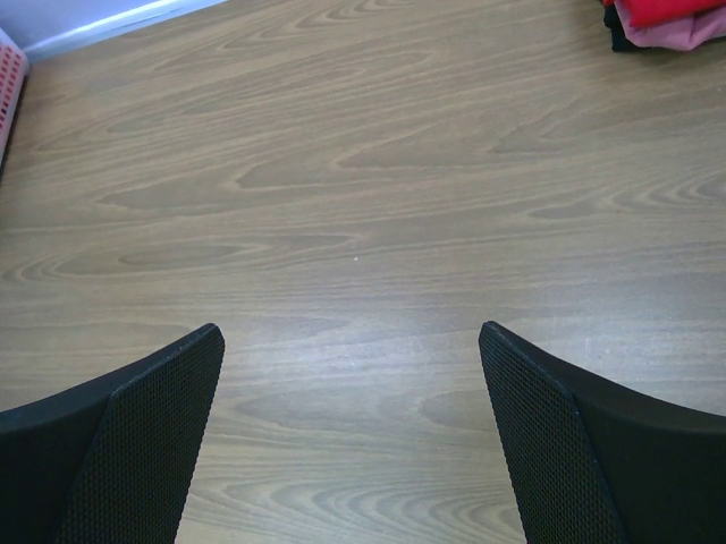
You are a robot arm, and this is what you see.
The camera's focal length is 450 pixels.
the cloth near x=682, y=34 sideways distance from gripper:
Right by 21.5 centimetres.
forward gripper travel left to the cloth near x=682, y=34:
22.4 centimetres.
